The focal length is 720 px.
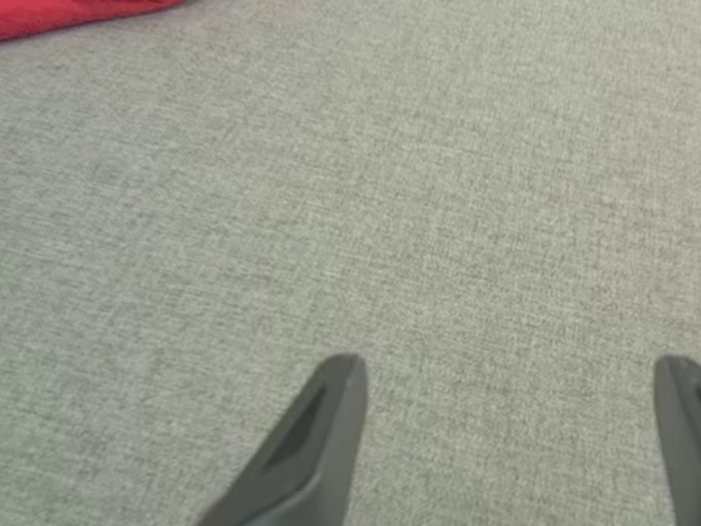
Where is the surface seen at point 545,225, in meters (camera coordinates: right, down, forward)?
(0.052, -0.010, 0.189)

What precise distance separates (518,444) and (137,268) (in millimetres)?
98

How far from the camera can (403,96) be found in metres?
0.229

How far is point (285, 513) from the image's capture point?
0.078m

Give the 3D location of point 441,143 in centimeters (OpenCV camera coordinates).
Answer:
(2.7, -3.5, 21.2)

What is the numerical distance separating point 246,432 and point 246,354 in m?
0.019

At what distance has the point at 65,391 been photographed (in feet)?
0.524

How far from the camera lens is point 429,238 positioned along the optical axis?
0.186 meters

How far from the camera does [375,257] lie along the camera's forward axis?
182 mm

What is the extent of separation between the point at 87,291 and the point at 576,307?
0.114 metres

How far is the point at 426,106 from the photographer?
225mm

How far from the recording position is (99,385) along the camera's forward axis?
160 millimetres

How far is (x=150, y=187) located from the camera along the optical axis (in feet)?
0.652

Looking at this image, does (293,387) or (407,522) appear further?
(293,387)

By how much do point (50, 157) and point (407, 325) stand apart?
10.6cm

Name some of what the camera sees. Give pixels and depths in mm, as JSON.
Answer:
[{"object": "wrists", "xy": [309, 509], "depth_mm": 81}]

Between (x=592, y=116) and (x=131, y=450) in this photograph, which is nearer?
(x=131, y=450)

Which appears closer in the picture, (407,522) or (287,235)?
(407,522)
